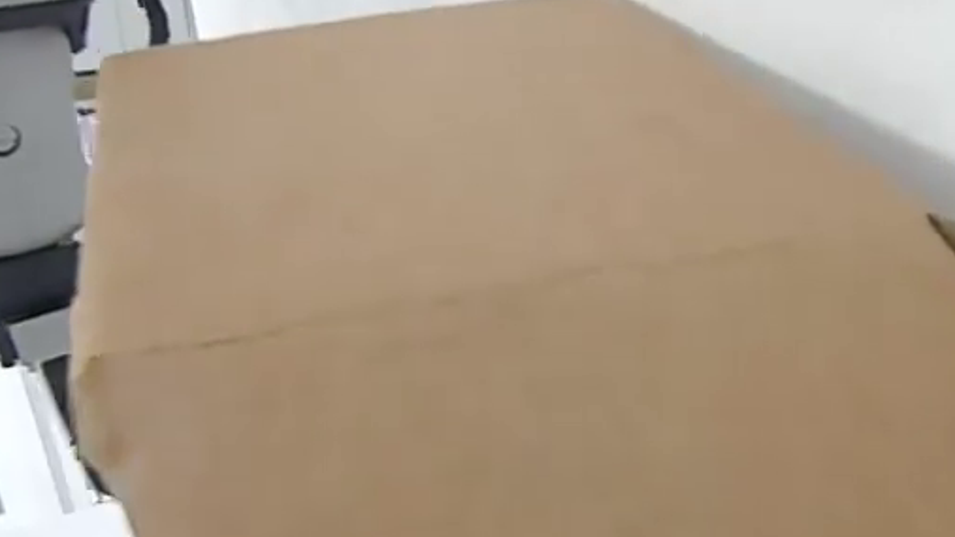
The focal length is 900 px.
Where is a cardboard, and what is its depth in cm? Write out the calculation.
Position in the image: (520, 398)
Edge pixels: (110, 485), (941, 240)
Span in pixels = sqrt((941 - 110)^2 + (485 - 240)^2) = 866 px
Physical span: about 7.3 cm
Distance = focal length * physical span / span in pixels = 900 * 7.3 / 866 = 7.6 cm
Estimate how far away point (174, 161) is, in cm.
9.7
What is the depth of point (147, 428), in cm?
6.6
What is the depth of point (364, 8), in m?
0.263
